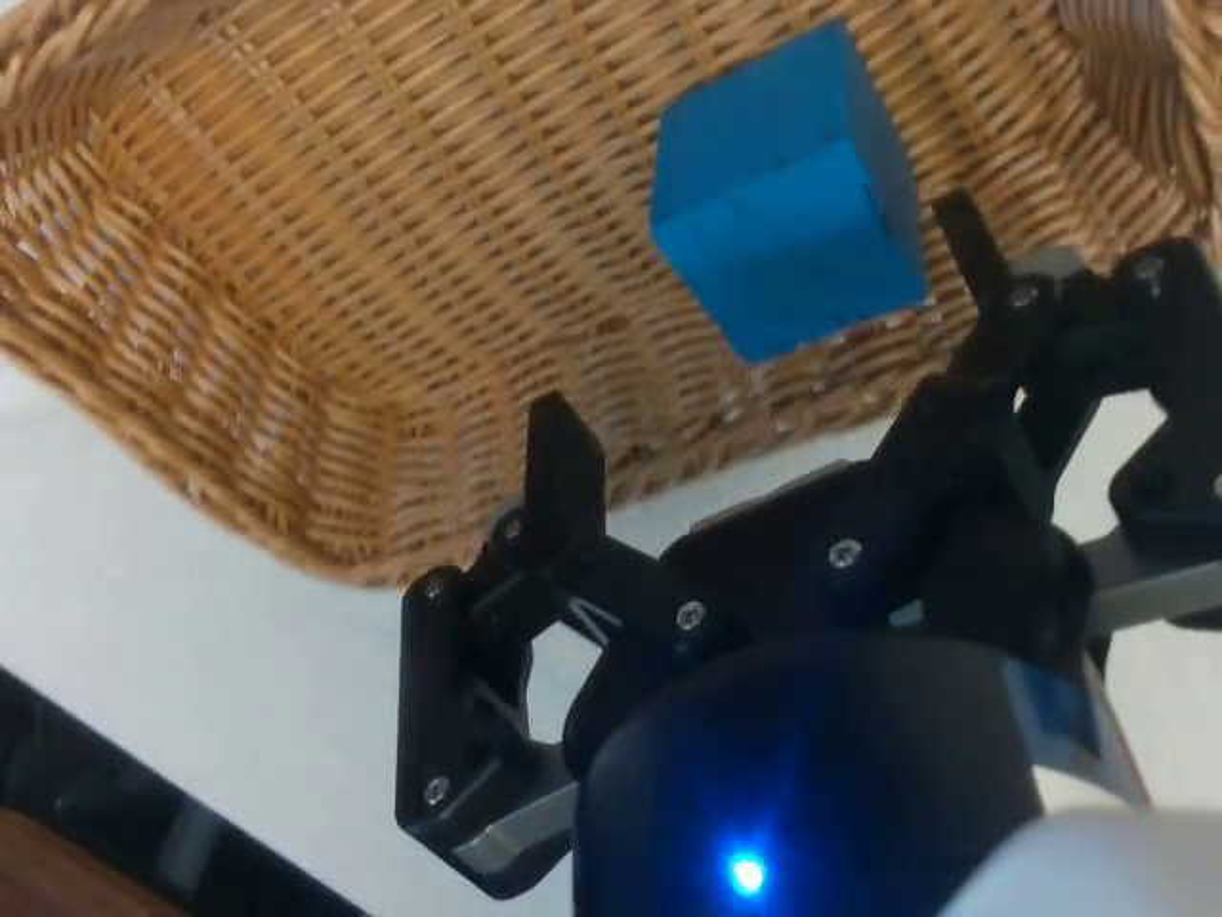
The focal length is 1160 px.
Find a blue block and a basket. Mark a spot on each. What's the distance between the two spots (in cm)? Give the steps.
Blue block: pixel (787, 209), depth ≈ 25.5 cm
Basket: pixel (316, 234), depth ≈ 33.5 cm
Offset in the image plane ≈ 12.4 cm
Depth offset = 33.5 - 25.5 = 8.0 cm
Total distance = √(offset in the image plane² + depth offset²) = √(12.4² + 8.0²) = 14.8 cm
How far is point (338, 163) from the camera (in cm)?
31.9
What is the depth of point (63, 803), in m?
0.768
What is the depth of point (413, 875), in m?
0.643
